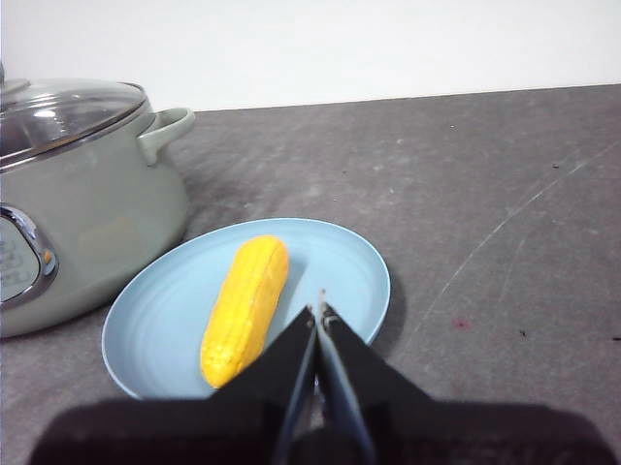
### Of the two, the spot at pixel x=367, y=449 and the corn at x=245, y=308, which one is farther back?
The corn at x=245, y=308.

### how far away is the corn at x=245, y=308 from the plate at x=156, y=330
8.5 cm.

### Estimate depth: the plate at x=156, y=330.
32.2 cm.

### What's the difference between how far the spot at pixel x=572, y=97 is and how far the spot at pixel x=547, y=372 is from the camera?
38.1 cm.

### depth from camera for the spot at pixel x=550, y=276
32.2 cm.

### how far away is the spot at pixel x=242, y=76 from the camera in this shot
80.2 cm.

